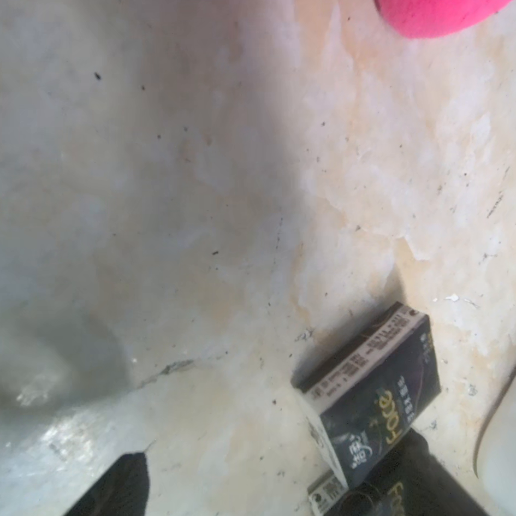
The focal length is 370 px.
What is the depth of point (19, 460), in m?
0.10
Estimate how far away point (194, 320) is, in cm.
11.8
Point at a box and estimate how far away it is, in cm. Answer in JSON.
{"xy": [373, 386], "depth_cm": 14.1}
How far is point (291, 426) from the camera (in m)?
0.15
